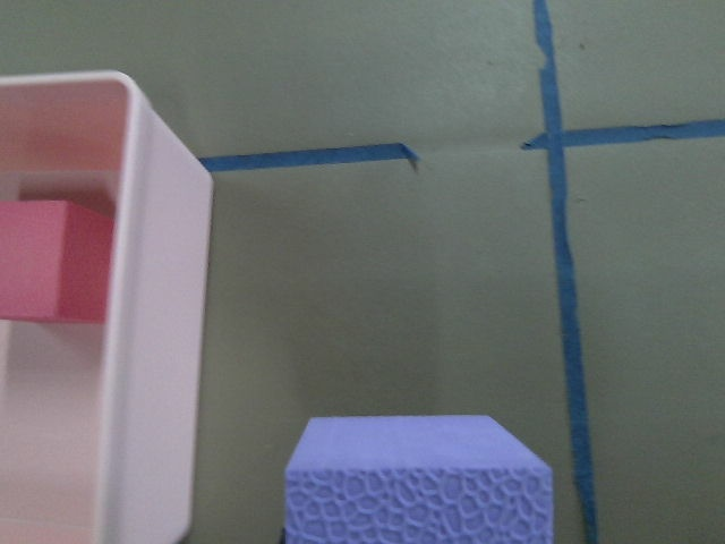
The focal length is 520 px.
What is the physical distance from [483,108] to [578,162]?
6.6 centimetres

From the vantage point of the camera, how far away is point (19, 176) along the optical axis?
0.35 metres

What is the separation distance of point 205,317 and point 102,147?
118 mm

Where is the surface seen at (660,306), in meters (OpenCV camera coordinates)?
(0.167, 0.020, 0.294)

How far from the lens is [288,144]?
1.108 feet

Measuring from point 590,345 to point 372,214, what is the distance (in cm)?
14.7

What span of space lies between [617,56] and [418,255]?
0.17m

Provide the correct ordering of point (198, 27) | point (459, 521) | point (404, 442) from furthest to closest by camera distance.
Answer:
point (198, 27) → point (404, 442) → point (459, 521)

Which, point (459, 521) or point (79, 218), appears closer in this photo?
point (459, 521)

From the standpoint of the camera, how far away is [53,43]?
0.37 metres

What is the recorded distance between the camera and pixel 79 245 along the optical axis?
289 mm

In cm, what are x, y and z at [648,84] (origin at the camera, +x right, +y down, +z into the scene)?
(17.1, -11.1, 31.3)

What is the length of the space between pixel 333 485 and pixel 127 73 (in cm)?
33.6

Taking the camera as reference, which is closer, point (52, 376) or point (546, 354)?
point (546, 354)

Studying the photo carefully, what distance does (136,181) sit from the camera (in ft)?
0.77

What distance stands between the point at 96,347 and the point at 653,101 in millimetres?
372

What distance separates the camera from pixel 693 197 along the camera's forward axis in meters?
0.30

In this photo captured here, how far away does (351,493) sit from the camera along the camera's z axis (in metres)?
0.13

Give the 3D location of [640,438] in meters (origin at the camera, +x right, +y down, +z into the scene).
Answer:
(0.151, 0.091, 0.285)

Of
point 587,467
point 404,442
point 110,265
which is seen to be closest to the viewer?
point 404,442

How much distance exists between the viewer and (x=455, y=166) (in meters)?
0.32

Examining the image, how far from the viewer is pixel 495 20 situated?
13.06 inches

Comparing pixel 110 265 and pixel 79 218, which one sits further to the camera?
pixel 110 265
